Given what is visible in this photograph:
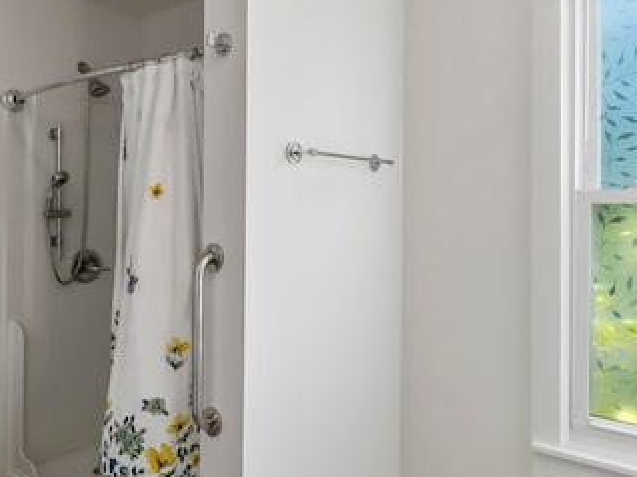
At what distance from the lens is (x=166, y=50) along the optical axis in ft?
9.42

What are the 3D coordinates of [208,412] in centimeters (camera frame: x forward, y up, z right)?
(152, -46, -30)

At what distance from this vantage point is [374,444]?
79.0 inches

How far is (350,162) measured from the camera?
5.94 feet

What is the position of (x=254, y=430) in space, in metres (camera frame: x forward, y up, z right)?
(1.51, -0.50, -0.17)

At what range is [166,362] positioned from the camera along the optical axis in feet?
5.47

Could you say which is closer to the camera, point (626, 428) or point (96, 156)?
point (626, 428)

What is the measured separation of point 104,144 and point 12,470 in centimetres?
155

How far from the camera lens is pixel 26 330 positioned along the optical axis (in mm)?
2534

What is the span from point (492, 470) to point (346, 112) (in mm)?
1286

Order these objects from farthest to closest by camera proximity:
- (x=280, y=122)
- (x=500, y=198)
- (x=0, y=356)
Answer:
(x=0, y=356), (x=500, y=198), (x=280, y=122)

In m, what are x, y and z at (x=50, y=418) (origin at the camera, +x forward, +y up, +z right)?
(2.68, -0.85, -1.28)

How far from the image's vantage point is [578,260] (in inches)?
69.1

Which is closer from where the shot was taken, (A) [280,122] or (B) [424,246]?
(A) [280,122]

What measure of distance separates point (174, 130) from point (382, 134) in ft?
2.39

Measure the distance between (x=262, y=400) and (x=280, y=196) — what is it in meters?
0.55

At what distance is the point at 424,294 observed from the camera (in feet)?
6.75

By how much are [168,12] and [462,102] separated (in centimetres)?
174

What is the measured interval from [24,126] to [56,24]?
1.80 ft

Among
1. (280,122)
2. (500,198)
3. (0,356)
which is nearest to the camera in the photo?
(280,122)

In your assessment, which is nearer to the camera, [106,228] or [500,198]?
[500,198]

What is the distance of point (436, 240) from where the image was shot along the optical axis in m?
2.01

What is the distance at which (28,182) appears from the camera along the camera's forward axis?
98.3 inches
